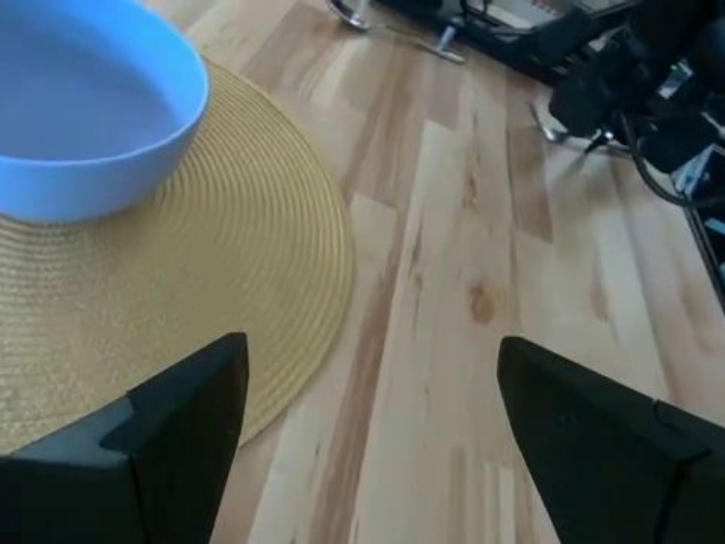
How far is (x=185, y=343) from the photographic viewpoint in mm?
249

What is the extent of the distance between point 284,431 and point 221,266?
0.103m

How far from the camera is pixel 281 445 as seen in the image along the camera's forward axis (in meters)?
0.240

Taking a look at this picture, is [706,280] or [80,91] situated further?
[706,280]

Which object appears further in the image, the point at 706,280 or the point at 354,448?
the point at 706,280

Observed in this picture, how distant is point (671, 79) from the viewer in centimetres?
49.0

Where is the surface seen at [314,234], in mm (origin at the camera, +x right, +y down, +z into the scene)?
(-32, -25, 329)

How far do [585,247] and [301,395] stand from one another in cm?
31.5

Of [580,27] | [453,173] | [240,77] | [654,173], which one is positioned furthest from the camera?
[654,173]

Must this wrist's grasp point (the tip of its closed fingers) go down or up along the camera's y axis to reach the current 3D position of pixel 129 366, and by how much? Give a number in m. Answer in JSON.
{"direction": "down", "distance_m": 0.026}

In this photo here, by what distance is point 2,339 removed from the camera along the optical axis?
0.707 feet

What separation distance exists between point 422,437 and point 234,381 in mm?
203

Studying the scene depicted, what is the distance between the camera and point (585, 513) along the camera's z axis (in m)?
0.078

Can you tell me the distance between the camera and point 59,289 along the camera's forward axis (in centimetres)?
24.0

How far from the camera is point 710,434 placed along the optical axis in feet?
0.219

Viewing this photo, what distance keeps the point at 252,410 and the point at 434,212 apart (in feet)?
0.732

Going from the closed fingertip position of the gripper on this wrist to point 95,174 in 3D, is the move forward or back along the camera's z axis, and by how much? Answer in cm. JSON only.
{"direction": "forward", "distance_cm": 9.6}

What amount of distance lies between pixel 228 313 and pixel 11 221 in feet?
0.411

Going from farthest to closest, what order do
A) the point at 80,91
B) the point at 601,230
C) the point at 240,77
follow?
1. the point at 601,230
2. the point at 240,77
3. the point at 80,91

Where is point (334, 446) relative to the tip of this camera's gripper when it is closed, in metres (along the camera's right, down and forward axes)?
(-0.019, 0.069, 0.140)

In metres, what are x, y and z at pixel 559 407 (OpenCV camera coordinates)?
(0.033, 0.023, 0.084)

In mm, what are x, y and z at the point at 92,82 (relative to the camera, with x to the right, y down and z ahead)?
(-164, -115, 289)

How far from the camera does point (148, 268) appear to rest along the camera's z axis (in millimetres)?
266

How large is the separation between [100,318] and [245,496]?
114mm

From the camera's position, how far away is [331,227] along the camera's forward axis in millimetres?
339

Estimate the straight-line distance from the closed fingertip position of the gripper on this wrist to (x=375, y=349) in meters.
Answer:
0.187

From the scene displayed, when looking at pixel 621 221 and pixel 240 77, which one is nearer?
pixel 240 77
